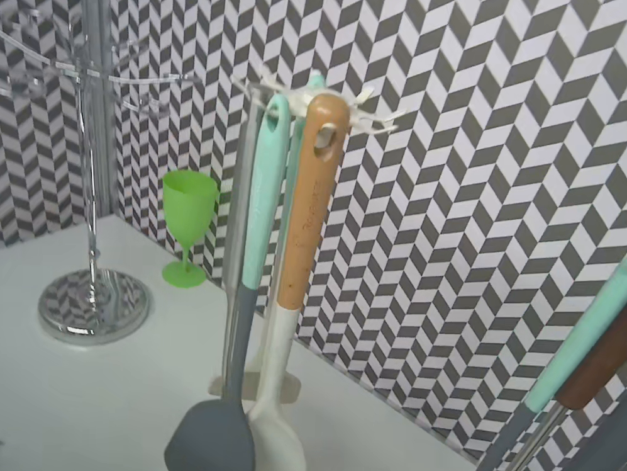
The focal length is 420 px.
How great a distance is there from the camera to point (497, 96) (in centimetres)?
44.2

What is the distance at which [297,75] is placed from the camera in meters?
0.55

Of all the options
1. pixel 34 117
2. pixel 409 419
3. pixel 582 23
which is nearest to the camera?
pixel 582 23

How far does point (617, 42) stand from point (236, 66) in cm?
41.6

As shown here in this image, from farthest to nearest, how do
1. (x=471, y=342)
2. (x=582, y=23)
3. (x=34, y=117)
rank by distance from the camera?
(x=34, y=117) > (x=471, y=342) > (x=582, y=23)

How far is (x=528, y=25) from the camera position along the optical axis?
41.6cm

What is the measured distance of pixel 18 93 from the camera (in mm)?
649

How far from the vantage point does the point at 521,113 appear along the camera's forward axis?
1.429 ft

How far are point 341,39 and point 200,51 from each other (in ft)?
0.74

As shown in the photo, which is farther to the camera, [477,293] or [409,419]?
[409,419]

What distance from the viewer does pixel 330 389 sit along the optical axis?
0.61 meters

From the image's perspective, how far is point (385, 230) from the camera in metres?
0.54

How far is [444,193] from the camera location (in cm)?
49.0

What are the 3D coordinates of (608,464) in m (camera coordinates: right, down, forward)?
(0.144, 0.106, 0.213)

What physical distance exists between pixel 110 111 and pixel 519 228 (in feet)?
2.26

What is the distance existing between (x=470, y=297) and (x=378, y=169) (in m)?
0.18

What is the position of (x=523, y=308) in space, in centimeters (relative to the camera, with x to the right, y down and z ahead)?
(22.8, 7.7, 48.2)

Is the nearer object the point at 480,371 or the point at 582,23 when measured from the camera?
the point at 582,23

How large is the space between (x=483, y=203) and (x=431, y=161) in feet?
0.23

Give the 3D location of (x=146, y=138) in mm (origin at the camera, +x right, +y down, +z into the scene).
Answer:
(-294, -156, 733)

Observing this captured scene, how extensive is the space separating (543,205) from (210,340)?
456 millimetres

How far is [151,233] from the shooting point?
31.45 inches

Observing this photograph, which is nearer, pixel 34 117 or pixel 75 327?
pixel 75 327
